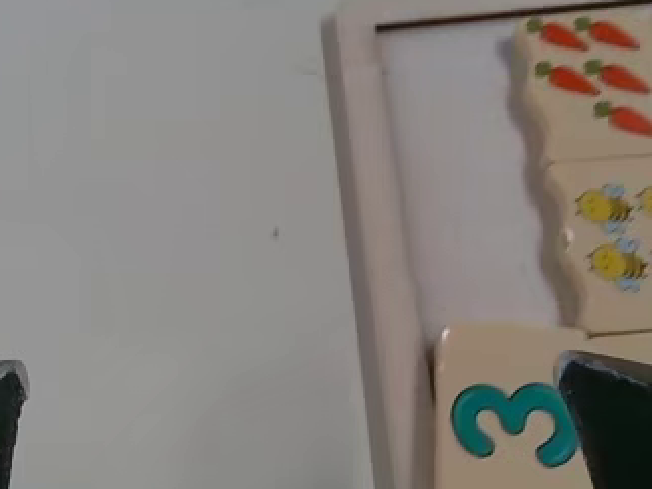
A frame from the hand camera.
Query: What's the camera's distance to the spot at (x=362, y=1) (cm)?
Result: Looking through the camera, the spot at (x=362, y=1) is about 18.9 cm away.
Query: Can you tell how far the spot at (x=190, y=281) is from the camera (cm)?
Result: The spot at (x=190, y=281) is at a depth of 15.9 cm.
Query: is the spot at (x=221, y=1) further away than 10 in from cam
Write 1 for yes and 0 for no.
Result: 0
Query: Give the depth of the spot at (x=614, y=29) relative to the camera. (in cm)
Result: The camera sees the spot at (x=614, y=29) at a depth of 18.0 cm.
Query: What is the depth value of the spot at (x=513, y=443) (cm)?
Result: The estimated depth of the spot at (x=513, y=443) from the camera is 13.9 cm.
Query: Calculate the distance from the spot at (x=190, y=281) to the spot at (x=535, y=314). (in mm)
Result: As the crow flies, the spot at (x=190, y=281) to the spot at (x=535, y=314) is 67 mm.
